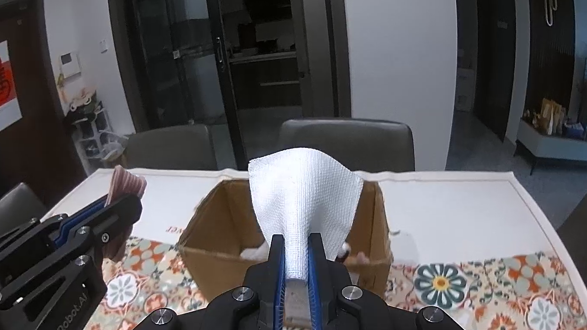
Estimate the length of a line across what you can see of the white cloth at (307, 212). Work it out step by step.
True size ≈ 5.6 cm
Opposite edges: (260, 226), (359, 197)
Size in pixels = √((359 - 260)² + (226 - 197)²) = 103 px
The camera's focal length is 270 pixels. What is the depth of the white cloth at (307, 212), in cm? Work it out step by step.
Distance from the camera = focal length × true size / size in pixels = 270 × 5.6 / 103 = 14.7 cm
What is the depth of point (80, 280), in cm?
6.9
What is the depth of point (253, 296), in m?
0.076
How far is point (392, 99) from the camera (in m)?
1.318
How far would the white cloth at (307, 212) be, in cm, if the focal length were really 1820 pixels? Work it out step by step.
Distance from the camera = focal length × true size / size in pixels = 1820 × 5.6 / 103 = 99.0 cm
